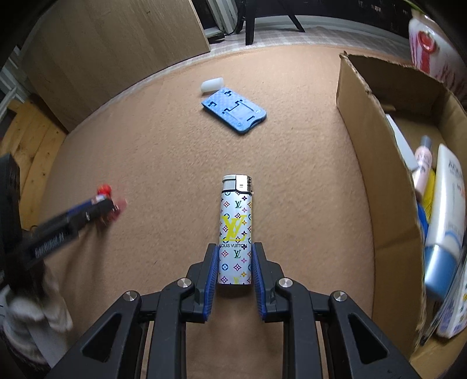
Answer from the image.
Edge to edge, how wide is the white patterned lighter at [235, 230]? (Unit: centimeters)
The white patterned lighter at [235, 230]: about 2.2 centimeters.
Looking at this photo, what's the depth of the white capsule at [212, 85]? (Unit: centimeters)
Looks like 19.7 centimeters.
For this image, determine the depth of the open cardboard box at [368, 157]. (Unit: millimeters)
The camera is 104 millimeters from the open cardboard box at [368, 157].
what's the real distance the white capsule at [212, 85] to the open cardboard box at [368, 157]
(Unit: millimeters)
Roughly 198 millimeters.
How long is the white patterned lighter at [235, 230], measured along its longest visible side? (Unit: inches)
Around 3.1 inches, longest side.
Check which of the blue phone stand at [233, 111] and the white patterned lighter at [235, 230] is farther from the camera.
The blue phone stand is deeper.
